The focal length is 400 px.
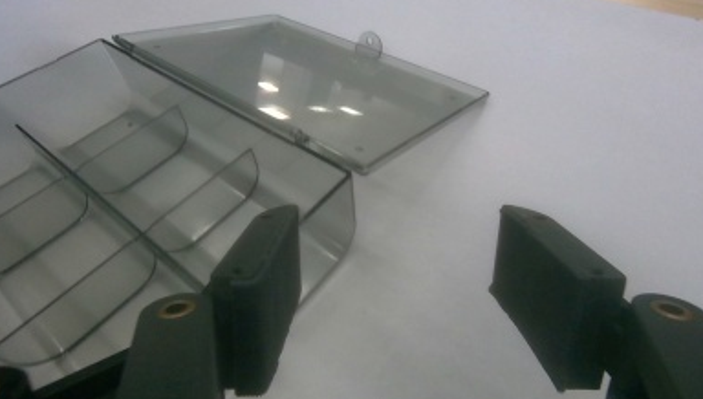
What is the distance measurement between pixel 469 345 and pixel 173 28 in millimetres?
319

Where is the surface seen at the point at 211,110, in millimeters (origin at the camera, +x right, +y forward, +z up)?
(-65, 189, 42)

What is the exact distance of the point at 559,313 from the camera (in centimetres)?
7.3

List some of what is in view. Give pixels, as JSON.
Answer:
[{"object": "box", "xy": [114, 198]}]

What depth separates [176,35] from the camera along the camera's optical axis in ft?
1.03

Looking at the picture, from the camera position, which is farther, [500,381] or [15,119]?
[15,119]

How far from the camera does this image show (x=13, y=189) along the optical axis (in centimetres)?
21.9

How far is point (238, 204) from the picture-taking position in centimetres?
20.0

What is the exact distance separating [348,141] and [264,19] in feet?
0.54

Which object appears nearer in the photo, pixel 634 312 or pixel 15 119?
pixel 634 312

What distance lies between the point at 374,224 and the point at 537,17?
22.6 cm

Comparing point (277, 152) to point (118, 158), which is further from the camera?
point (118, 158)

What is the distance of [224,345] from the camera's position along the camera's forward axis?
7.0cm

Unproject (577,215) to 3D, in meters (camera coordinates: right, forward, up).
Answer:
(0.106, 0.182, -0.007)

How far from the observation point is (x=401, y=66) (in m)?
0.27

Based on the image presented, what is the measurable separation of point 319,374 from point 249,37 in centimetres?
25.3

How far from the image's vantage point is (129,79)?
0.24m

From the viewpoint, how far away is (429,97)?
9.61 inches
